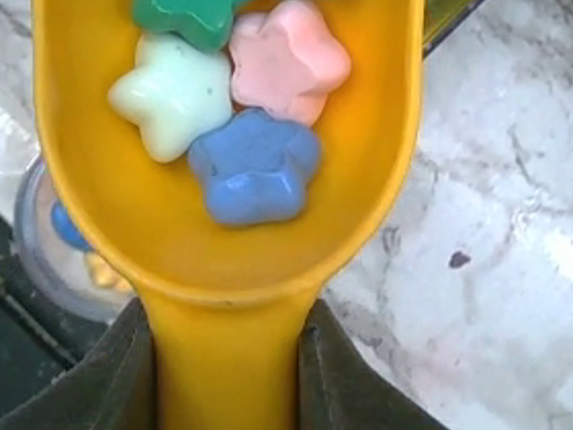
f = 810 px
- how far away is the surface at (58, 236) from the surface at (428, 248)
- 17.1 centimetres
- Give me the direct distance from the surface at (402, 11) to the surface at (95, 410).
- 7.4 centimetres
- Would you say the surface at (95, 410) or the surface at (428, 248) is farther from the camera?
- the surface at (428, 248)
